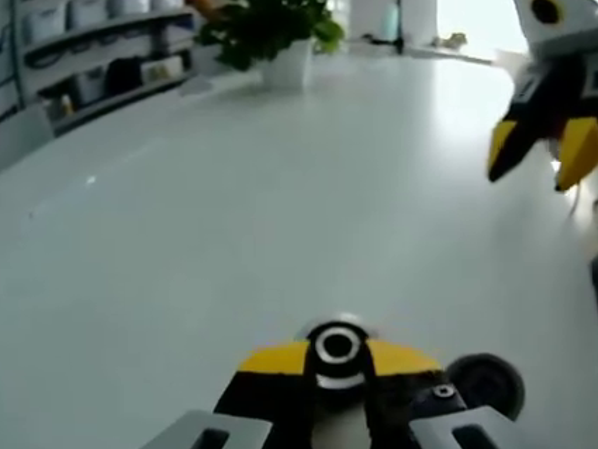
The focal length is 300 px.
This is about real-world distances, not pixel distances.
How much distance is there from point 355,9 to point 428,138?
518.2cm

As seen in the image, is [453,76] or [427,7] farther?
[427,7]

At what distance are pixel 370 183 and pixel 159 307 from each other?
213 mm

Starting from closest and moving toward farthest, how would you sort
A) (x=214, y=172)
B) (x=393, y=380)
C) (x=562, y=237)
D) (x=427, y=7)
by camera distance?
(x=393, y=380) < (x=562, y=237) < (x=214, y=172) < (x=427, y=7)

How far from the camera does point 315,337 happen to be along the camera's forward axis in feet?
0.428

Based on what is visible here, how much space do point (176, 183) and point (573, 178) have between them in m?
0.355

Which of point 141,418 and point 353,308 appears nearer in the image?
point 141,418

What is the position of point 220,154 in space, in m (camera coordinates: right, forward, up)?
(-0.106, 0.380, 0.091)

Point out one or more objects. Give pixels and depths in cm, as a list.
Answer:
- metal wheel (339, 348): 12.6 cm

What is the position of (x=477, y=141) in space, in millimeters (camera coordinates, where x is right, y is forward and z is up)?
(253, 359, 116)

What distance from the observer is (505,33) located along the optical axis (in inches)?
124.06

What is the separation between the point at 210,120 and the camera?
1.752ft

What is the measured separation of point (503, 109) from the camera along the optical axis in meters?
0.513

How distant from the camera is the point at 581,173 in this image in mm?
101

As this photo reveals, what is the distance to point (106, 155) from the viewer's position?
0.452 metres

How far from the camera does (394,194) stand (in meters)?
0.261

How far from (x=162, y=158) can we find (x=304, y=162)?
21.6cm

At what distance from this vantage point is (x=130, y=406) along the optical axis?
0.119 m
